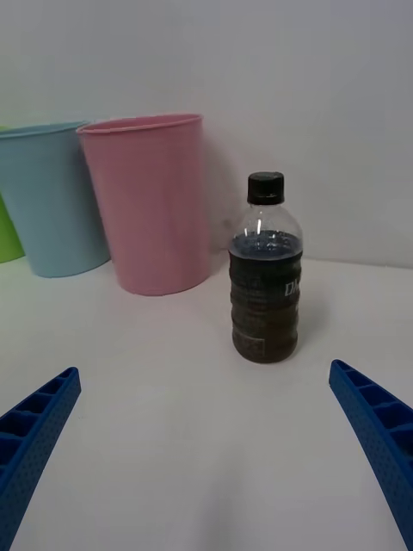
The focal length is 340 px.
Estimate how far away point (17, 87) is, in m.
0.586
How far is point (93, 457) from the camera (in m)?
0.268
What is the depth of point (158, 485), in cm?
24.4
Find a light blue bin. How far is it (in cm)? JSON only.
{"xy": [50, 198], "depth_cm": 49.2}
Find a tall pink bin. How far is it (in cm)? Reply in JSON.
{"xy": [148, 203], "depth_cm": 41.2}
